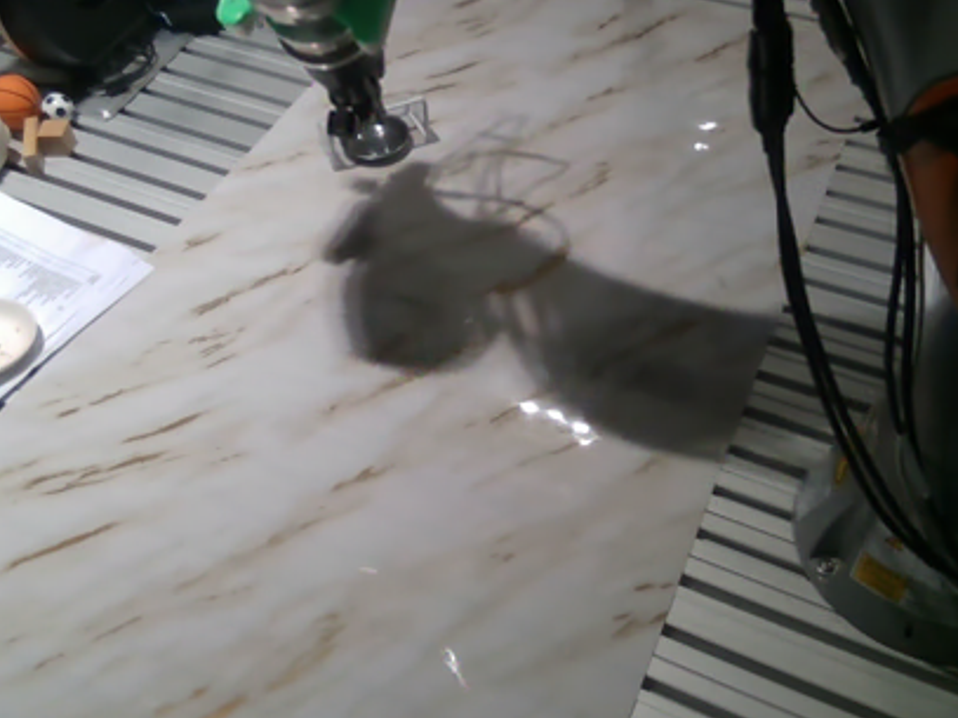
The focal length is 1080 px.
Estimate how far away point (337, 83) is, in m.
0.969
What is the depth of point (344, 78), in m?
0.963
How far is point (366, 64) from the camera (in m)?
0.959
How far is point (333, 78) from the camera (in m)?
0.961
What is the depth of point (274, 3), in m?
0.822
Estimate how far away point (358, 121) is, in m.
1.026
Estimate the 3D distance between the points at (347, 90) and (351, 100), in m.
0.016
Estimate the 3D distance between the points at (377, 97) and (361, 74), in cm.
11.2
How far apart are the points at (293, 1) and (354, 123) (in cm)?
20.3
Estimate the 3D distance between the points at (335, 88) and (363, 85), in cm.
3.5
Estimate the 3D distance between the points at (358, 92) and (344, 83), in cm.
4.6
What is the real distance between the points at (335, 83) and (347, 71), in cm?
2.2
